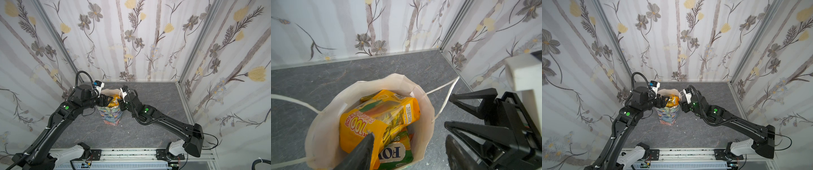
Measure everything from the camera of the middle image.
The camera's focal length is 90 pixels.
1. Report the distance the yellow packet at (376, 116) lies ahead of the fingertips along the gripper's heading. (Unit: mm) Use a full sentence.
Depth-wise, along the approach, the yellow packet at (376, 116) lies in front of the fingers by 80 mm.
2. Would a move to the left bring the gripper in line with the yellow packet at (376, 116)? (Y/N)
Y
